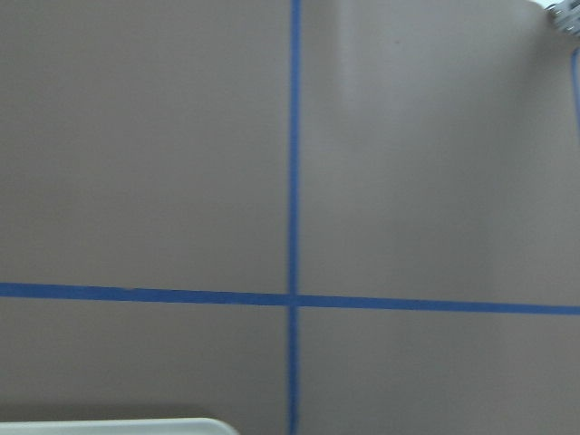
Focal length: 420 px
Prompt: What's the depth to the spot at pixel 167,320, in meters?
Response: 0.328

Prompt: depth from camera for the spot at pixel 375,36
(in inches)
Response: 17.8

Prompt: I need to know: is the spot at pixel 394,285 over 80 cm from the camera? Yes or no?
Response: no

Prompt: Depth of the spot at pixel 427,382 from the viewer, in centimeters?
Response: 39.5

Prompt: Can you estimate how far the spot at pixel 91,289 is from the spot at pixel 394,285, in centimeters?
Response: 26.4

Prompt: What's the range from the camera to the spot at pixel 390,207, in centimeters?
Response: 41.8

